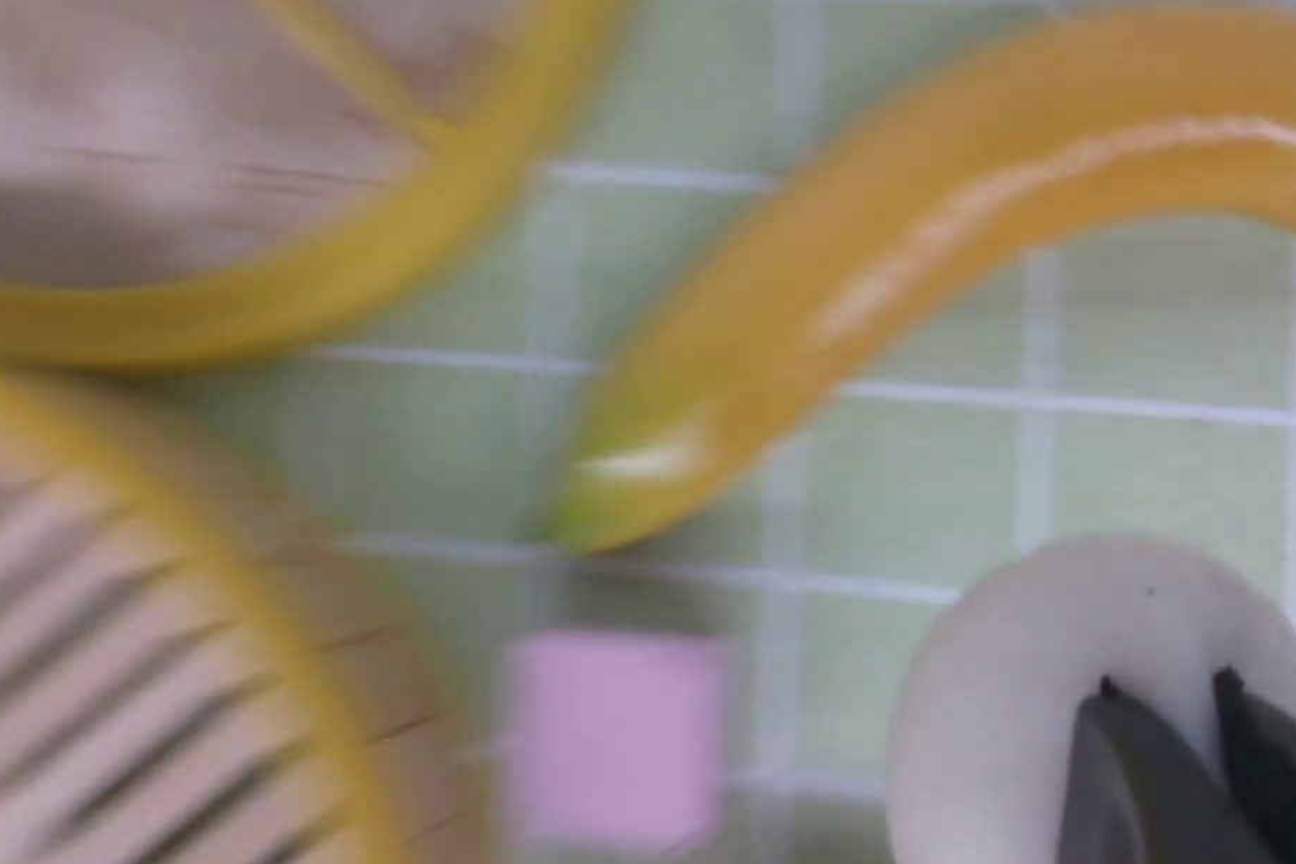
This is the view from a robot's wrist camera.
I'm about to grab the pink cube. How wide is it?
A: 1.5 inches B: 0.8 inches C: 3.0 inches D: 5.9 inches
A
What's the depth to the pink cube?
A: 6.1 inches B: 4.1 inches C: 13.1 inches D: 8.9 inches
D
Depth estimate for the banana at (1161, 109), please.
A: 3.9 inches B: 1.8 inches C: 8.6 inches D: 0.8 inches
C
